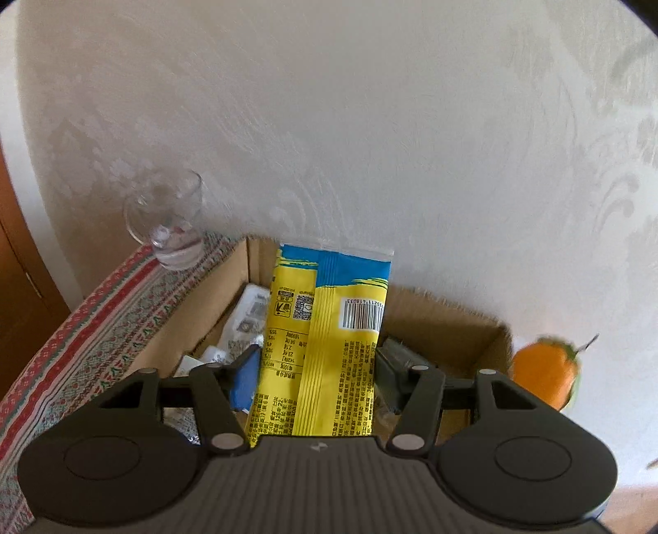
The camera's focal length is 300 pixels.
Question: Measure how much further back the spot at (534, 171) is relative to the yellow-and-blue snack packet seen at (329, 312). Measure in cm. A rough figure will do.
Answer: 5 cm

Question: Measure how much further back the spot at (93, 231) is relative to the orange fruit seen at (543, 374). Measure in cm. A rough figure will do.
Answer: 29 cm

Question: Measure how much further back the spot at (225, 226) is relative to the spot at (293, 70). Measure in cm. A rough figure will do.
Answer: 15 cm

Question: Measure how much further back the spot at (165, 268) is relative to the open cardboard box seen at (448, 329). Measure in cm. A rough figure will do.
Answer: 9 cm

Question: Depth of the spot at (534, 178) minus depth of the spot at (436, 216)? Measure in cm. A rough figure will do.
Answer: -6 cm

